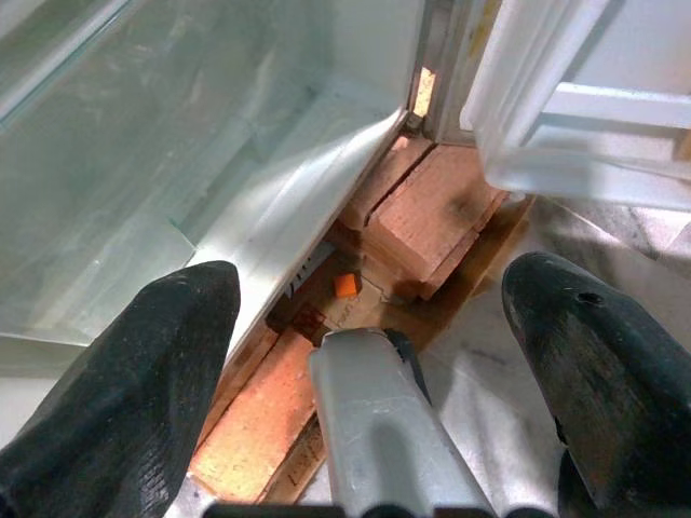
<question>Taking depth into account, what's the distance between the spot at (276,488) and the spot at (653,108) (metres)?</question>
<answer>It's about 0.502 metres.</answer>
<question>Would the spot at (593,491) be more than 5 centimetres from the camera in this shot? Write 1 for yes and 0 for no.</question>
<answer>1</answer>
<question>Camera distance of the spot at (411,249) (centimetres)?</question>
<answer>Its depth is about 45.5 centimetres.</answer>
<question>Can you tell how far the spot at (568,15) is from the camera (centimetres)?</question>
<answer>The depth is 25.3 centimetres.</answer>
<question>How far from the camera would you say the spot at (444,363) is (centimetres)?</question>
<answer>The depth is 60.3 centimetres.</answer>
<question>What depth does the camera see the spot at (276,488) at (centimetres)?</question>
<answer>Roughly 49.3 centimetres.</answer>
